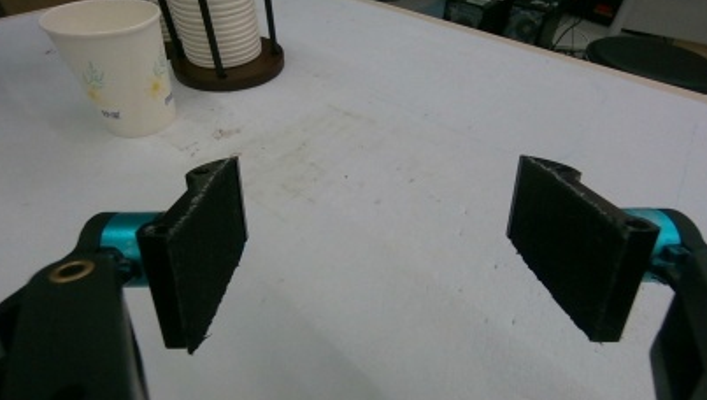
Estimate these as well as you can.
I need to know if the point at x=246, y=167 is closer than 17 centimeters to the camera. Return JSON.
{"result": false}
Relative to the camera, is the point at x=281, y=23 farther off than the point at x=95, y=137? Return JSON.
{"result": true}
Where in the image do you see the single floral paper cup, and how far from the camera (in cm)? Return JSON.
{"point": [113, 65], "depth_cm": 24.6}
